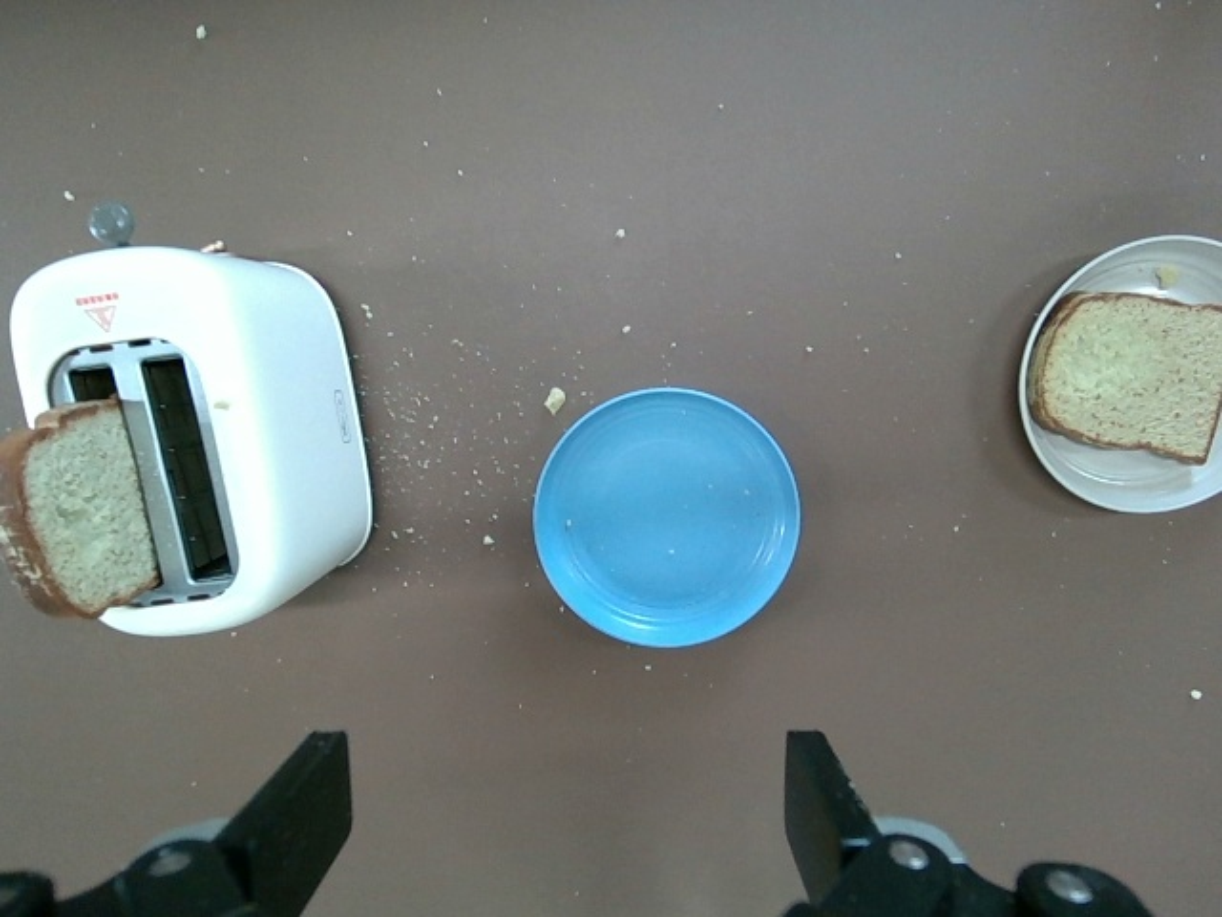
[INFO] nearer of the blue plate and the top bread slice @ <79, 553>: the top bread slice
[INFO] the blue plate width: 7.7 in
